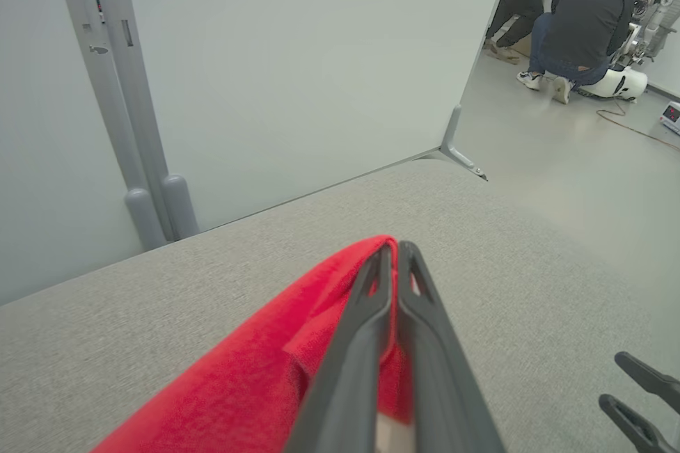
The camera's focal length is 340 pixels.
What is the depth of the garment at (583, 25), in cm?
217.0
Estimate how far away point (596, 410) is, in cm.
32.1
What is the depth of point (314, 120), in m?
0.78
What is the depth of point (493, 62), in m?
2.90
